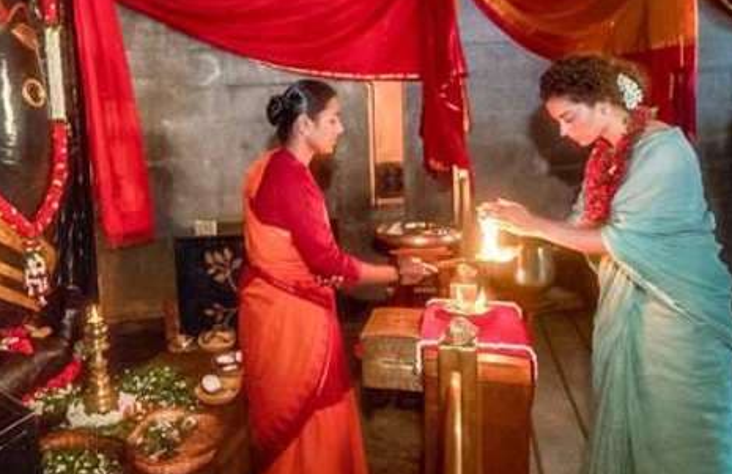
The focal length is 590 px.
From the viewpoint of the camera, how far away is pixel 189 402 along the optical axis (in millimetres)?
4230

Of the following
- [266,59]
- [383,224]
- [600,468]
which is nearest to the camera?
[600,468]

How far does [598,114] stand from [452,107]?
6.84ft

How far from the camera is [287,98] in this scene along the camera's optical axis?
2883 millimetres

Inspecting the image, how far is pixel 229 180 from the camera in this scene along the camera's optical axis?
19.3 ft

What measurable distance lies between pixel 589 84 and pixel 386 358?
175 cm

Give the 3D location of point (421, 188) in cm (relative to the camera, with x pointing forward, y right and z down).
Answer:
(618, 58, -52)

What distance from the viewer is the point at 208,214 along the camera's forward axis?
19.4 feet

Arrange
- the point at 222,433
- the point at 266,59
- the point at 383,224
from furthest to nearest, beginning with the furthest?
1. the point at 383,224
2. the point at 266,59
3. the point at 222,433

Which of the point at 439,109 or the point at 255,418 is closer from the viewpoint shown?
the point at 255,418

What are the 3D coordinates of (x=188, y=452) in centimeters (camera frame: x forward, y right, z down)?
(349, -102, 124)

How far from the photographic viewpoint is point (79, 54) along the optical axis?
479 cm

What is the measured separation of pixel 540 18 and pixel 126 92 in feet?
11.4

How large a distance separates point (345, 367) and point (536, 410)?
2071 millimetres

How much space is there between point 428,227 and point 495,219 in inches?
95.7

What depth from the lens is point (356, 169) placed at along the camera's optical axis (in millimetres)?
5967

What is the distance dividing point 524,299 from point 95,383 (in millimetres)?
3950

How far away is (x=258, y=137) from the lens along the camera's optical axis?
19.1 feet

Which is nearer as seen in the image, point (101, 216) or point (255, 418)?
point (255, 418)

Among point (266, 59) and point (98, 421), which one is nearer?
point (98, 421)

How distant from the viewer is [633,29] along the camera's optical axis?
16.1 ft

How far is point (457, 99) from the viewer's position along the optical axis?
464 centimetres

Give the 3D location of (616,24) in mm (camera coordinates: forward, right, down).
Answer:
(4849, 2118, -1799)
